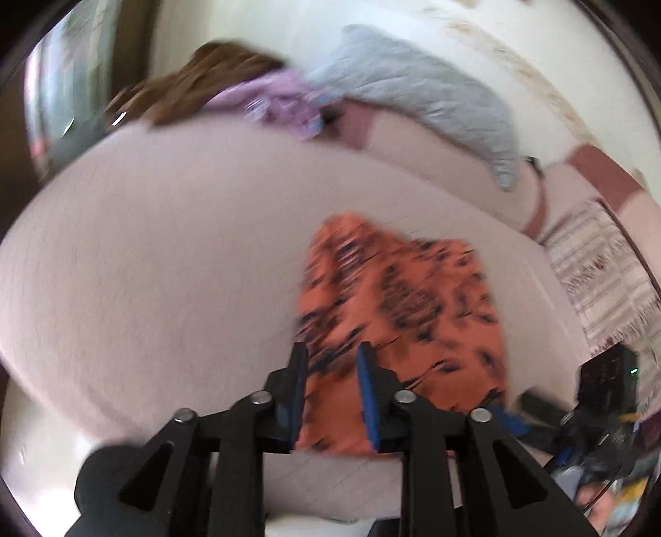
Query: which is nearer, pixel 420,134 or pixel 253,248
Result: pixel 253,248
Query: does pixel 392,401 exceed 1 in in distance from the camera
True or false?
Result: true
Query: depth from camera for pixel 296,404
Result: 3.0 in
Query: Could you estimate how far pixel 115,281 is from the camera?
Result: 6.9 in
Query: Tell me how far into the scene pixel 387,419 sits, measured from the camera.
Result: 2.7 in
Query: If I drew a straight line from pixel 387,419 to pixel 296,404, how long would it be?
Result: 1.2 in
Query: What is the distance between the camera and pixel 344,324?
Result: 7.8 in
